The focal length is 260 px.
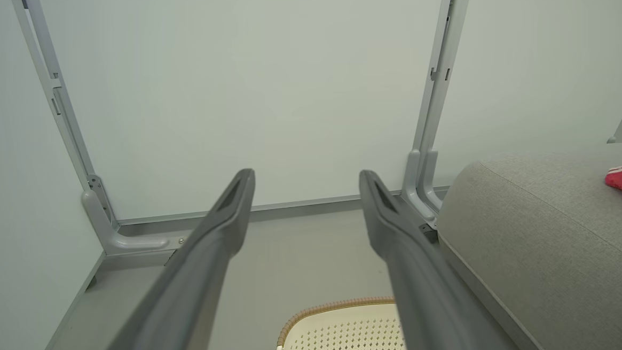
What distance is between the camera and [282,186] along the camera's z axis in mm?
813

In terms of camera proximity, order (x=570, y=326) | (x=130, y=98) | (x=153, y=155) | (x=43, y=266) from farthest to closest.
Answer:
(x=153, y=155) > (x=130, y=98) > (x=43, y=266) > (x=570, y=326)

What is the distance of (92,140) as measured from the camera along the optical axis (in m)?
0.609

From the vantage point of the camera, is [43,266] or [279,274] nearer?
[43,266]

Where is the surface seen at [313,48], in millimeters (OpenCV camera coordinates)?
(6, -317, 642)

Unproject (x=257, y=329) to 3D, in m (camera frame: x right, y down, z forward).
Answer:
(-0.115, 0.333, 0.566)

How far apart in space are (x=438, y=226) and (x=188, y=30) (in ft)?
2.517

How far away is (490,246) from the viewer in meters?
0.529

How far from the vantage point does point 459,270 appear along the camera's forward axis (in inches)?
24.62

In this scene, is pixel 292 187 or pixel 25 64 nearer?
pixel 25 64

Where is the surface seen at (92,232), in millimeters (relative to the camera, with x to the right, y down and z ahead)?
(-510, 135, 579)

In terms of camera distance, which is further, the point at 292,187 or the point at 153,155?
the point at 292,187

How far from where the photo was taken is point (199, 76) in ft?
1.992

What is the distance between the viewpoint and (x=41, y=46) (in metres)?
0.481

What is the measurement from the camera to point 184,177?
0.720m

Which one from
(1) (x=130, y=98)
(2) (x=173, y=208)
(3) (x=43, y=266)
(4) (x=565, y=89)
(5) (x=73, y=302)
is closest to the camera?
(3) (x=43, y=266)

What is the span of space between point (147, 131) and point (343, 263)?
0.622 meters

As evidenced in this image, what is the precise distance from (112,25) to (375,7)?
1.980ft

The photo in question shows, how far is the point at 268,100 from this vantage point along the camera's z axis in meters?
0.677

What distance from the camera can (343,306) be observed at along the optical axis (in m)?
0.460

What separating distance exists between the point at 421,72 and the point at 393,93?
0.317ft

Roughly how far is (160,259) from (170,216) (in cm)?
14.0

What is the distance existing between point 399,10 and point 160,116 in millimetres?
657
